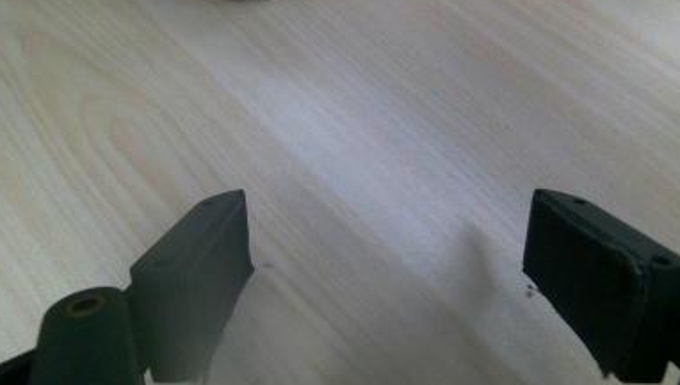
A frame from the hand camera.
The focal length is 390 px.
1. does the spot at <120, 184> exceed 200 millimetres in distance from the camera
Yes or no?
no
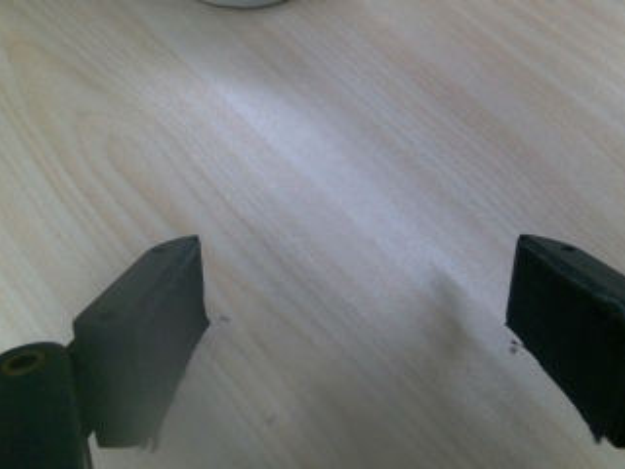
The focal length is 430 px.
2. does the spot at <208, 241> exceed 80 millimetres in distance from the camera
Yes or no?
yes
